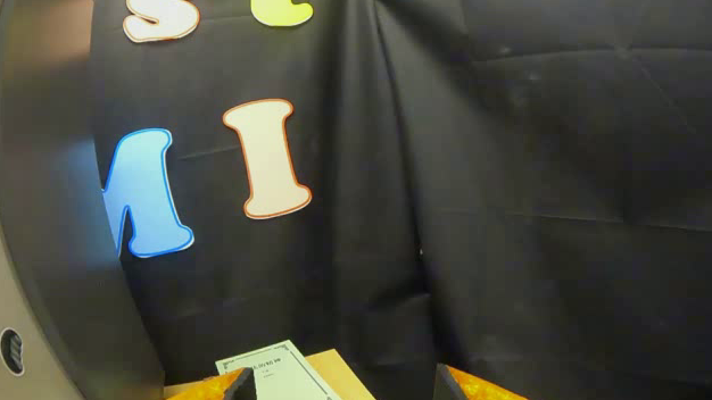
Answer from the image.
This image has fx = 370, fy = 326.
Which is nearer in depth, the spot at pixel <49, 98> or the spot at pixel <133, 181>? Answer: spot at pixel <49, 98>
So is the spot at pixel <551, 42> further from the camera than 0.3 m, would you say? Yes or no? Answer: Yes.
Say which is nearer to the lens: the spot at pixel <79, 107> or the spot at pixel <232, 69>. Answer: spot at pixel <79, 107>
What's the distance to the spot at pixel <541, 185> from the camera position (meters)? Round it. Number only. Answer: 0.66
What's the depth to the spot at pixel <132, 3> (meters)? Round it. Number only. Answer: 0.62
